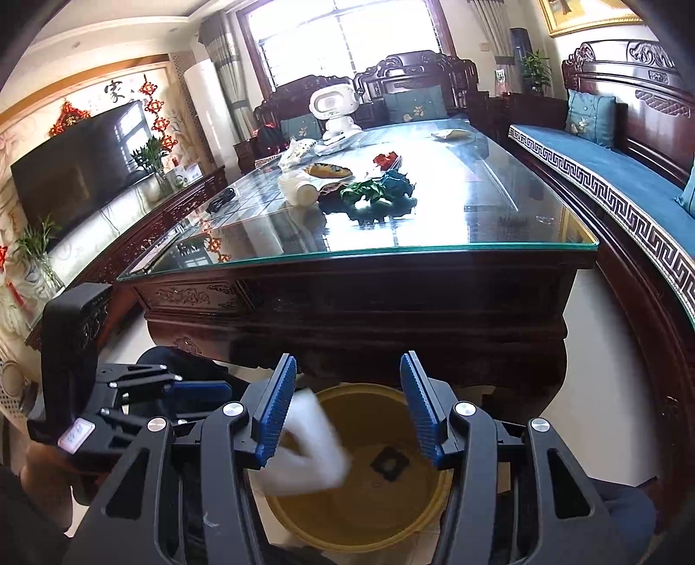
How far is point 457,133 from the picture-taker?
0.669 metres

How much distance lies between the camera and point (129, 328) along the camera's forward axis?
1243mm

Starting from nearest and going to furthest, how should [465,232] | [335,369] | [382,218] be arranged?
[465,232], [382,218], [335,369]

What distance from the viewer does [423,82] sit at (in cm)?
173.6

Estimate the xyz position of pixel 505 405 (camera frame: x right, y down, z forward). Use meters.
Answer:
(0.287, 0.204, 0.384)

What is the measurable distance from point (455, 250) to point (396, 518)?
53.4 cm

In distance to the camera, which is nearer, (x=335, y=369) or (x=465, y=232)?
(x=465, y=232)

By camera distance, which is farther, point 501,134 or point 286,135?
point 286,135

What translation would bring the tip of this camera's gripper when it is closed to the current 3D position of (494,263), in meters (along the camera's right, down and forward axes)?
(0.147, -0.065, 0.108)

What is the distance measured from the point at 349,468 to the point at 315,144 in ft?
3.247

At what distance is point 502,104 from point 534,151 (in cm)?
63.3

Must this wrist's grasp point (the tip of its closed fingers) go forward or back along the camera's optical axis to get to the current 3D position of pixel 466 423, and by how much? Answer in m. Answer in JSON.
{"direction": "back", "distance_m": 0.062}

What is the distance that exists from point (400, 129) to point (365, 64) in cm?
168.0

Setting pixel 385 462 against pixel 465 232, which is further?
pixel 385 462

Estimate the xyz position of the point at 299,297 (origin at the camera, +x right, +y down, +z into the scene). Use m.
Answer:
(-0.062, 0.007, 0.360)

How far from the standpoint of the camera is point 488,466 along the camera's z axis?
0.050 metres

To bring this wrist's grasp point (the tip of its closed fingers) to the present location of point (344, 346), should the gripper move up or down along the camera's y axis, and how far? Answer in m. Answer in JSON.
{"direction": "down", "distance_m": 0.046}

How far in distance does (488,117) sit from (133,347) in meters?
2.633

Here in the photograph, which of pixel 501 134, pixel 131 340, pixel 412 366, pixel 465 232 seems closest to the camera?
pixel 412 366

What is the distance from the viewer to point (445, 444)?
0.064m

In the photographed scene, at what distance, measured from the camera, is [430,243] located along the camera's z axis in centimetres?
26.2

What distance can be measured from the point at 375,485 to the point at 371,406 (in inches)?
8.68

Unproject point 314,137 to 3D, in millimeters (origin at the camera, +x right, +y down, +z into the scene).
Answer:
(-292, -1439, 2174)

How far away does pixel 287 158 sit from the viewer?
0.810 meters

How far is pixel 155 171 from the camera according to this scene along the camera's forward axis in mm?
1816

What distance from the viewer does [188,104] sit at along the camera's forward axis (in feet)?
6.678

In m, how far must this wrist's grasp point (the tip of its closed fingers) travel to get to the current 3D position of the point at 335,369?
0.323
